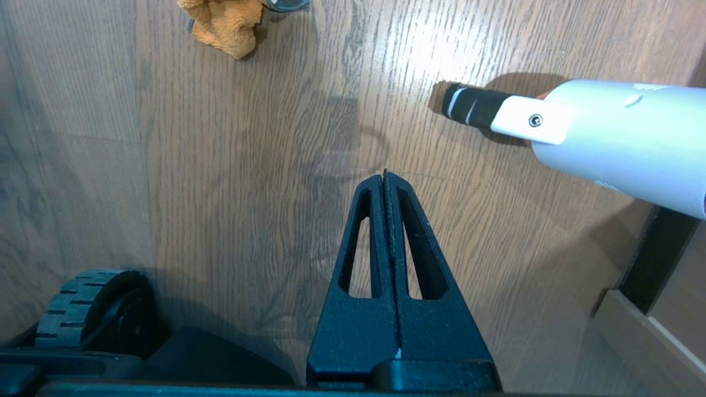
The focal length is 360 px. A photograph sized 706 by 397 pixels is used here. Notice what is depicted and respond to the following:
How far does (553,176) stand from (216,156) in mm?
404

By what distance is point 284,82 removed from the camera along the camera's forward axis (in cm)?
39.0

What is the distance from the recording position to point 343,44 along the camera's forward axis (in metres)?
0.37

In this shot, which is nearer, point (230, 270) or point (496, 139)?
point (496, 139)

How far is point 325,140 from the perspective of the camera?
0.41 meters

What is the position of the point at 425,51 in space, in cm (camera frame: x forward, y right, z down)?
(37.3, 8.0, -15.2)

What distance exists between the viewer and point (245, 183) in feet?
1.43

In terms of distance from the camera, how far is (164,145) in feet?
1.39

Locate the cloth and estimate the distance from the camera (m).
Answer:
(225,22), 0.313 m

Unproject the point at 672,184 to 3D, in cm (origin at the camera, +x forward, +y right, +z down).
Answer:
(21.3, 20.0, -0.7)

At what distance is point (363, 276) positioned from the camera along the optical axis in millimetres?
475

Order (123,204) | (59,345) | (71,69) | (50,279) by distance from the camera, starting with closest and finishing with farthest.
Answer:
(59,345) → (71,69) → (123,204) → (50,279)

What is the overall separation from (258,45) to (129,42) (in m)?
0.14

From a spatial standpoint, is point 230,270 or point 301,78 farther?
point 230,270

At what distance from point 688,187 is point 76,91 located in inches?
22.23

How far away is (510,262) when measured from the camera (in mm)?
459

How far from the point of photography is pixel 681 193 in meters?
0.21

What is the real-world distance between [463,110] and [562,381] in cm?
47.1
